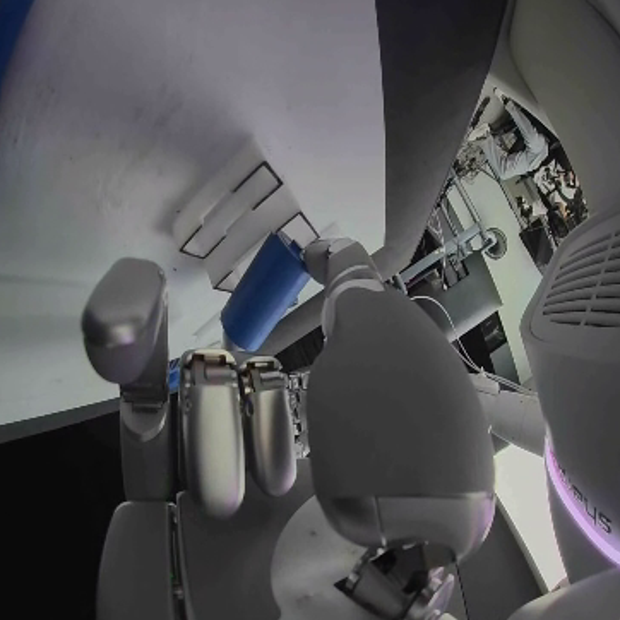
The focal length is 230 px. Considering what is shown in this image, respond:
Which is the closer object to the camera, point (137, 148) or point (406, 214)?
point (137, 148)

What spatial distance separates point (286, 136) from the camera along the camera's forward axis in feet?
0.32

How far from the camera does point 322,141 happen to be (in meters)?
0.11

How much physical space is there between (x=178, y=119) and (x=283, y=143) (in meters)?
0.05

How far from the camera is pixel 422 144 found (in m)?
0.16

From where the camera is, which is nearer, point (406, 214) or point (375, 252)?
point (406, 214)

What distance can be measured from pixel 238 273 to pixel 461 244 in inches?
58.97

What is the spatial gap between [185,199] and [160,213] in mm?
14

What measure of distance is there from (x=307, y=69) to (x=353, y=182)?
0.09 m

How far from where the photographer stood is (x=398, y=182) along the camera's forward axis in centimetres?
19.7

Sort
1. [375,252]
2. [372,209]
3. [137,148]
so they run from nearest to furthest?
[137,148] < [372,209] < [375,252]

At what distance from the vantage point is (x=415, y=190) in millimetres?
232

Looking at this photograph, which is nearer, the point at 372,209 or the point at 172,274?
the point at 172,274

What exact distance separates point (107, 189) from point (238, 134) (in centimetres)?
5.7

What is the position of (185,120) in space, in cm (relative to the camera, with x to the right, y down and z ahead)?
(-4.4, -5.6, 6.6)

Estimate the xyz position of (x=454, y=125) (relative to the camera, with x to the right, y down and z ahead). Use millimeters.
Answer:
(126, -129, 156)

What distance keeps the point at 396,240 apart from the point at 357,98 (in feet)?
0.95

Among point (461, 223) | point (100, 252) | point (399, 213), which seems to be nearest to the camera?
point (100, 252)

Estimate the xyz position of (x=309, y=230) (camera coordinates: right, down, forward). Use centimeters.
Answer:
(0.0, -4.0, 14.1)

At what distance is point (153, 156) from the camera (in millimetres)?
68

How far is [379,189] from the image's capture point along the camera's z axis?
18.5 cm

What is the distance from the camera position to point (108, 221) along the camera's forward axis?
74 mm

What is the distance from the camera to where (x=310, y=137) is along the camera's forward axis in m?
0.11
